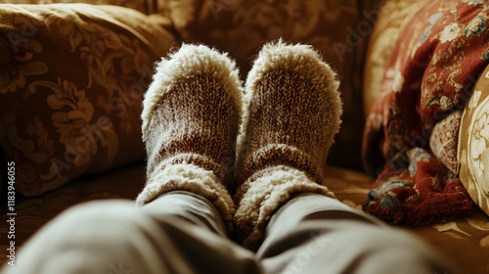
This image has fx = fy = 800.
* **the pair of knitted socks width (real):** 24 cm
